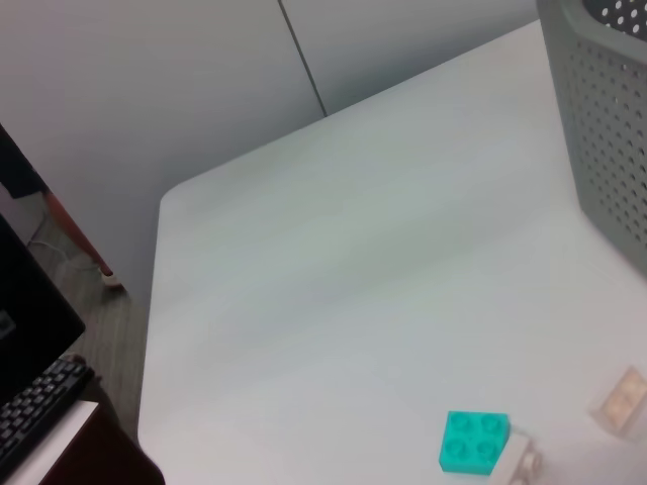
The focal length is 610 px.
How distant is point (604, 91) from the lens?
310 mm

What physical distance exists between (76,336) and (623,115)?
698 millimetres

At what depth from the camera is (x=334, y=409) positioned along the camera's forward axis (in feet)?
1.242

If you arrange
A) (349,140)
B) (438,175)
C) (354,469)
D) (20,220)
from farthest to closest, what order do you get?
(20,220) > (349,140) > (438,175) > (354,469)

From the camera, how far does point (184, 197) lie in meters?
0.705

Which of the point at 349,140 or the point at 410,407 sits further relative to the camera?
the point at 349,140

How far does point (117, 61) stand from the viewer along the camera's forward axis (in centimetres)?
72.4

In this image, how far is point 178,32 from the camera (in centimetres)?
70.9

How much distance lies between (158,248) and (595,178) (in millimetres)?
428

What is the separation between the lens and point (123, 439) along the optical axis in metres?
0.849

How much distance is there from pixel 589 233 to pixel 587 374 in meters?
0.116

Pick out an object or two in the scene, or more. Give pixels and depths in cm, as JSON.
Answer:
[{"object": "bin wall", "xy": [603, 122], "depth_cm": 32.5}]

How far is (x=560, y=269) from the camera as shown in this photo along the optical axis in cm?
39.7

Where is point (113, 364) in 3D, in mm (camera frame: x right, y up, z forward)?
(-636, -350, 1818)

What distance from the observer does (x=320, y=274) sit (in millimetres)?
491

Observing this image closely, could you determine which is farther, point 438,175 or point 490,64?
point 490,64

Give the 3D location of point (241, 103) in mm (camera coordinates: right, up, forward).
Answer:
(-110, 178, 766)

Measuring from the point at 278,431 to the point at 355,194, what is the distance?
9.89 inches
